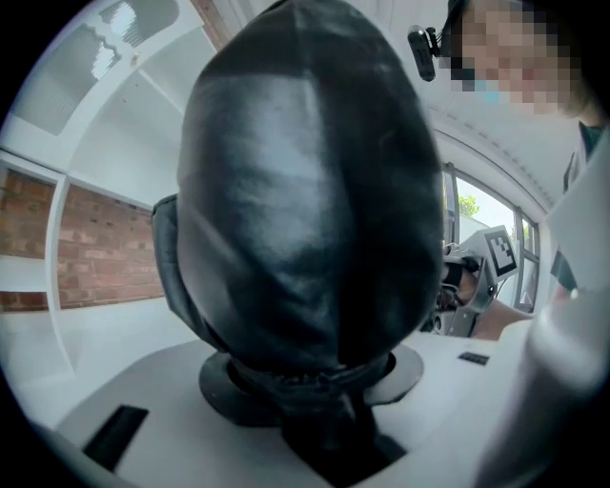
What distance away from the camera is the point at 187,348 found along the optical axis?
0.418m

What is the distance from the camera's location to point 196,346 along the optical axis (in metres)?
0.441

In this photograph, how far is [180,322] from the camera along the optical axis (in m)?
0.512
